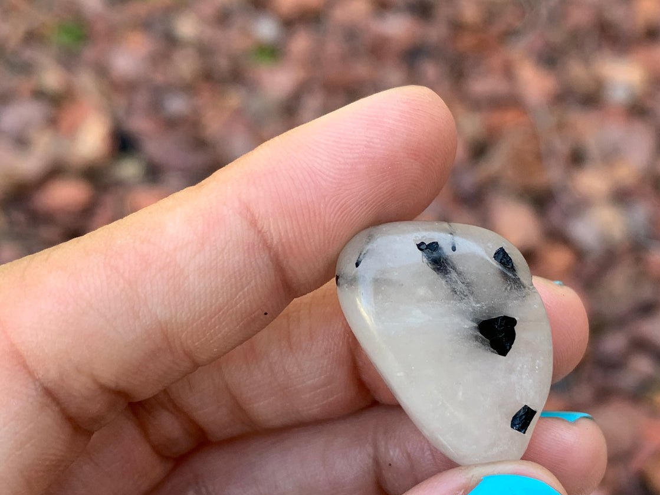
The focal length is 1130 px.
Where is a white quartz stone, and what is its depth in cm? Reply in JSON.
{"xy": [452, 333], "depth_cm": 13.1}
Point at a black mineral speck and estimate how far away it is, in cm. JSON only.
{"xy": [444, 268], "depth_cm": 13.3}
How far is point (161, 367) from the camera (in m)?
0.137
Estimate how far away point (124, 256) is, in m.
0.131
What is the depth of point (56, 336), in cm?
12.9
